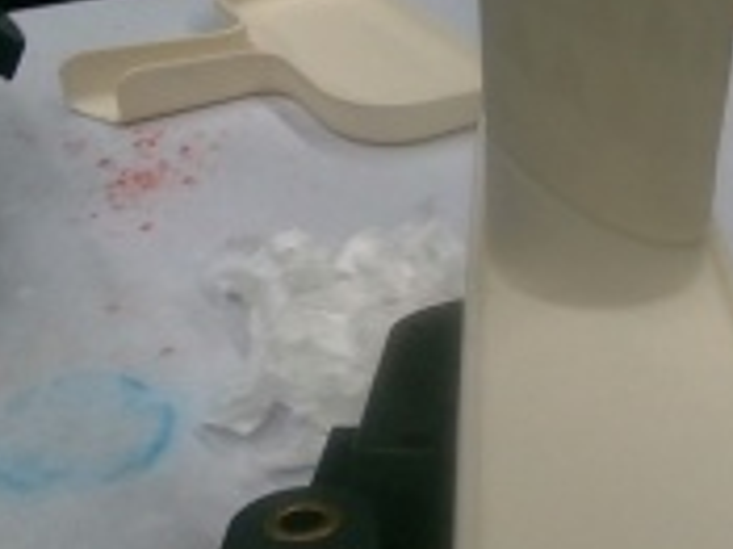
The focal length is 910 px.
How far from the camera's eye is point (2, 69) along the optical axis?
33.7cm

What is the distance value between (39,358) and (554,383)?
231 millimetres

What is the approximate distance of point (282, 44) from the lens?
18.13 inches

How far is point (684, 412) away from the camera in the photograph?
0.261 feet

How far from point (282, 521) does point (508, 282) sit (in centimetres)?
3.6

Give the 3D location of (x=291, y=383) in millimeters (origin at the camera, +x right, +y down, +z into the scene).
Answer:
(-21, 32, 271)

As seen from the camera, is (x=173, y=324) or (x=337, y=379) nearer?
(x=337, y=379)

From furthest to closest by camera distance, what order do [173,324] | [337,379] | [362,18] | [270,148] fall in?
[362,18]
[270,148]
[173,324]
[337,379]

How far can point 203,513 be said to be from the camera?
0.23 m

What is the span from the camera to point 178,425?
10.24 inches

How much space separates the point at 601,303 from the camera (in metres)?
0.09

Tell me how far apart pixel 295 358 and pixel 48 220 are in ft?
0.39

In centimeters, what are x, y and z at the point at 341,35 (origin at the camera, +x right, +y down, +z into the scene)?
(-1.0, -11.8, 47.1)

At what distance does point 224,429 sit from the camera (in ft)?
0.85

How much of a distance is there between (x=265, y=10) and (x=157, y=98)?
0.12 metres

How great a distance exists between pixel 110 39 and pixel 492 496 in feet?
1.42

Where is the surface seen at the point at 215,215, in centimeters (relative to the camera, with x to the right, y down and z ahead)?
(-5.2, -2.0, 34.4)

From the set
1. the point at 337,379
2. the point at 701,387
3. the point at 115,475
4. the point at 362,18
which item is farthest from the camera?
the point at 362,18

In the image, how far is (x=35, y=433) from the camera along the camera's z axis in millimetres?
260

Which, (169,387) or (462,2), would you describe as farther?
(462,2)

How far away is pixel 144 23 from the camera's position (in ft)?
1.58
